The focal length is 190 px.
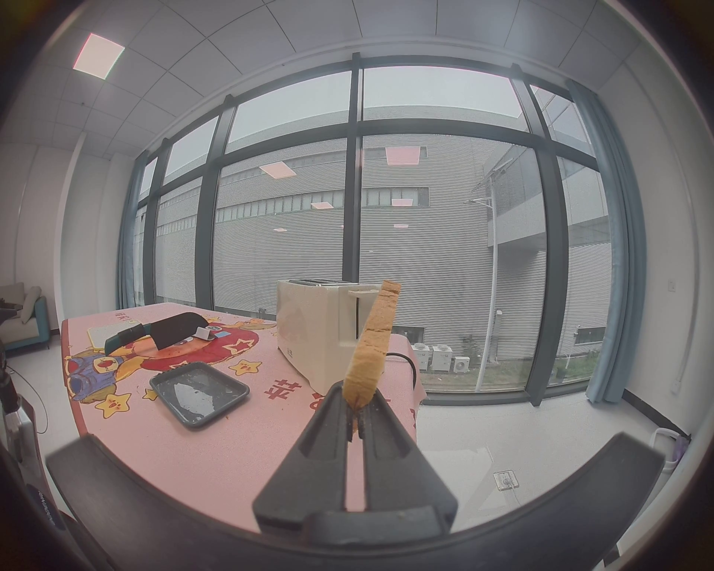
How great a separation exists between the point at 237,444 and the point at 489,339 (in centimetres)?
145.7

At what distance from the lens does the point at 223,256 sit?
1.61 meters

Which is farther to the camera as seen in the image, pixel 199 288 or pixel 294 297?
pixel 199 288

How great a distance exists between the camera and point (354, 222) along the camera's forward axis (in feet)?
3.95

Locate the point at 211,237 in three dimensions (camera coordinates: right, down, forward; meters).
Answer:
(-1.443, -0.477, 1.612)

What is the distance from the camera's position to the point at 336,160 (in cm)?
128.9

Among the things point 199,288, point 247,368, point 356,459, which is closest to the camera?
point 356,459

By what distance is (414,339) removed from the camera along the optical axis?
1.26 m

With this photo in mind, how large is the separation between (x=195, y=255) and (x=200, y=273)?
0.624 feet

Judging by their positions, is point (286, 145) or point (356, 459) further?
point (286, 145)

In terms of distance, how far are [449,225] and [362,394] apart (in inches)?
51.39

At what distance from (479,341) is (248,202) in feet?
7.07

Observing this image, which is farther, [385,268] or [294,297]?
[385,268]

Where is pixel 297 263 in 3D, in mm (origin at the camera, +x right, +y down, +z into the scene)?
(-445, -163, 1424)

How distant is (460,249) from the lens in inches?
45.02

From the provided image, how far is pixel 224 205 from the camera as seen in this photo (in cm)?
157.8

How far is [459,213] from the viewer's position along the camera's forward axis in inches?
44.22

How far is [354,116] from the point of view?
1.13 meters

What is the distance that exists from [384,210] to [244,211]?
4.037 ft

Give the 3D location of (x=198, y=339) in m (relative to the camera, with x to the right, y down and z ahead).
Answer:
(-0.412, 0.141, 0.406)

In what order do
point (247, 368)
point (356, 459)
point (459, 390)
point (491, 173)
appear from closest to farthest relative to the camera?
point (356, 459) < point (247, 368) < point (491, 173) < point (459, 390)

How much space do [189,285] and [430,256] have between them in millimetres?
2364

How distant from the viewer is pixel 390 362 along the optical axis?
14.80 inches
